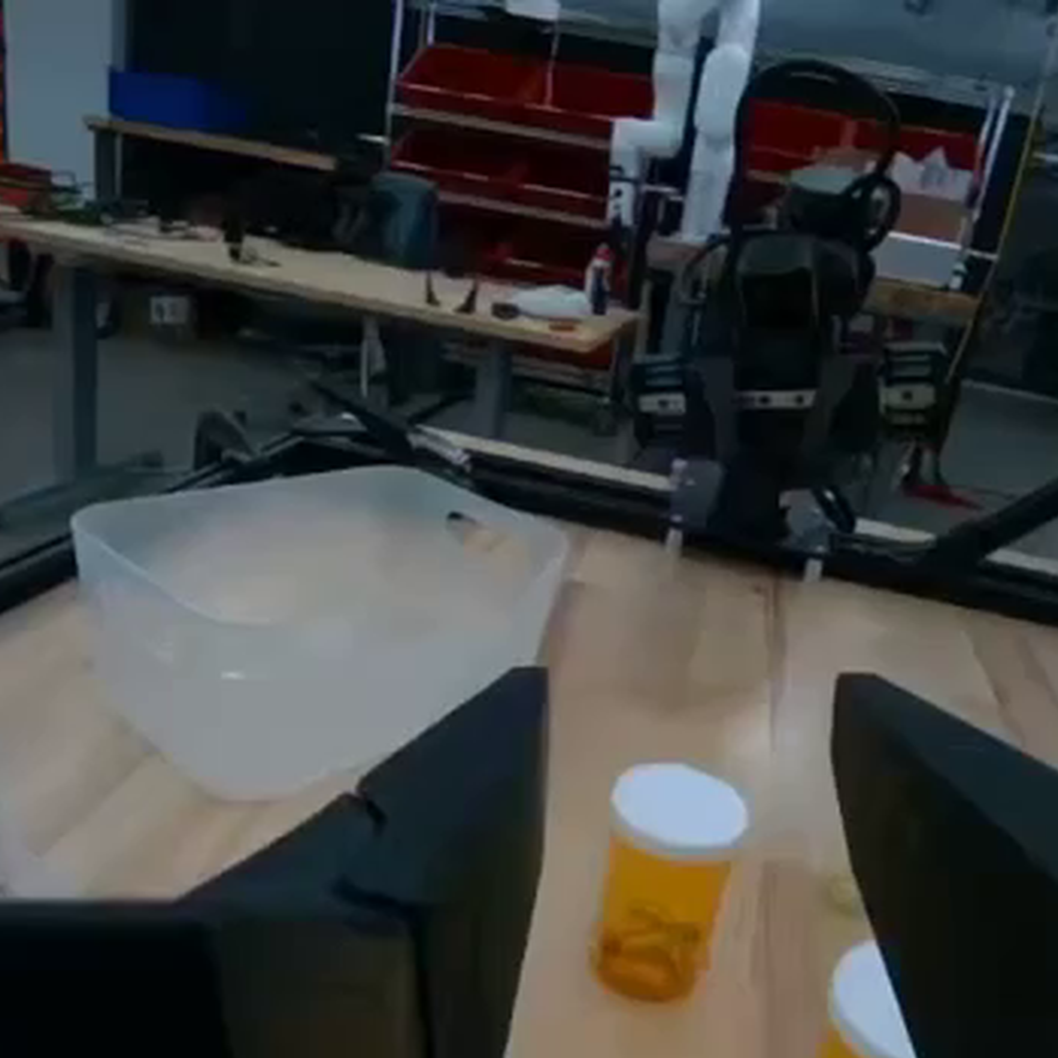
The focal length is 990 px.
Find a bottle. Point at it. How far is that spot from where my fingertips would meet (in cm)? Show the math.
Where the fingertips would meet: pixel (708, 727), depth: about 11.0 cm
Bottle: pixel (665, 880), depth: about 31.3 cm
Ahead = object depth - fingertip depth = 31.3 - 11.0 = 20.3 cm
Right of the fingertips: about 0.5 cm
Down from the fingertips: about 8.5 cm
Distance = sqrt(ahead^2 + right^2 + down^2) = sqrt(20.3^2 + 0.5^2 + 8.5^2) = 22.0 cm
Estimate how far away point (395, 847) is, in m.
0.07
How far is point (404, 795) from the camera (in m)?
0.07
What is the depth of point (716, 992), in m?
0.34
